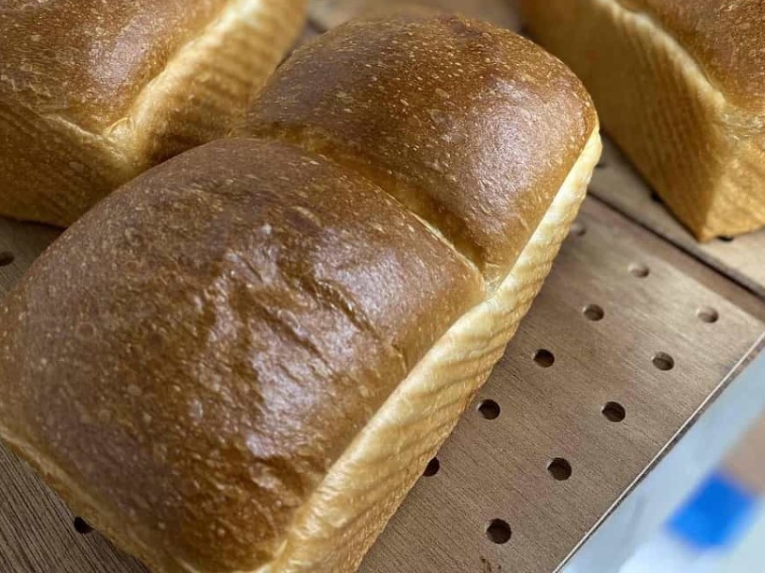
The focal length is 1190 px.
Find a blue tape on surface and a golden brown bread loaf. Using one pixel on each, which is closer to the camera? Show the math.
Blue tape on surface: pixel (713, 515), depth ~ 71.3 cm
Golden brown bread loaf: pixel (111, 26), depth ~ 41.6 cm
Compare the depths: 41.6 < 71.3
Answer: golden brown bread loaf
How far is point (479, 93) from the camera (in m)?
0.390
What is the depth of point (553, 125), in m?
0.399
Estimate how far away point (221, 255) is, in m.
0.346
